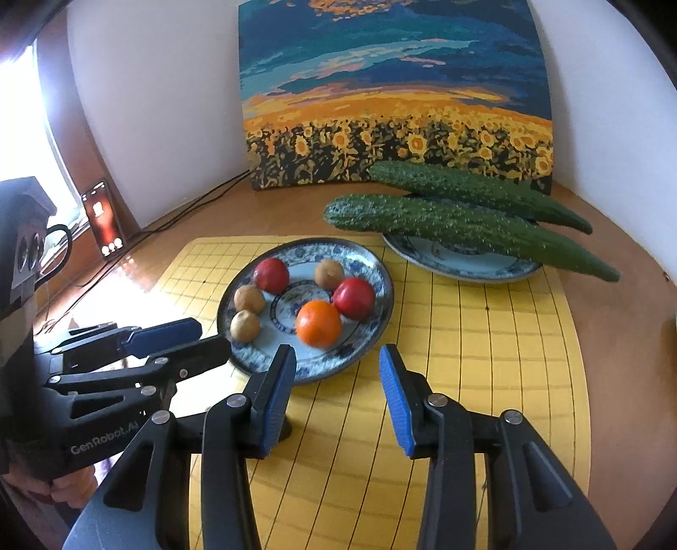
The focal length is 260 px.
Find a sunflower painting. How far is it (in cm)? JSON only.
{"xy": [346, 84], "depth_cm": 29.3}
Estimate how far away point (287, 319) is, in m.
0.206
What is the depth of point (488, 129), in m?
0.271
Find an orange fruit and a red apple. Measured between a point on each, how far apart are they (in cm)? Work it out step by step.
Orange fruit: pixel (318, 320), depth ≈ 16.7 cm
Red apple: pixel (353, 298), depth ≈ 17.6 cm
Gap in the image plane ≈ 2.7 cm
Depth gap = 17.6 - 16.7 = 0.9 cm
Distance = sqrt(gap in the image plane^2 + depth gap^2) = sqrt(2.7^2 + 0.9^2) = 2.8 cm
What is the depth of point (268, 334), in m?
0.199
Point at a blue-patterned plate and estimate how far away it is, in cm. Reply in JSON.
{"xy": [301, 257], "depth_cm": 25.2}
